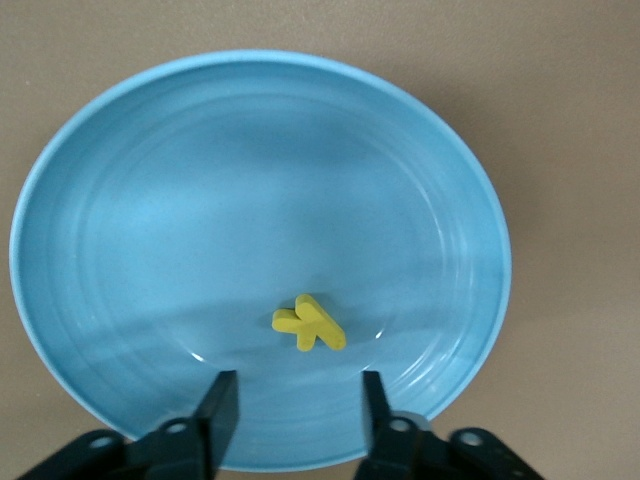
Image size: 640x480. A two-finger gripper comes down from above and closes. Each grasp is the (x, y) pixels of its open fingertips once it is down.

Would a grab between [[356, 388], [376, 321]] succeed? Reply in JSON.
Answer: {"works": false, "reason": "misses"}

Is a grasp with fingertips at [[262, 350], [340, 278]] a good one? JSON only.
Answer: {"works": true}

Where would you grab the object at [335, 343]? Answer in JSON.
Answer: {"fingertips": [[279, 350], [343, 295]]}

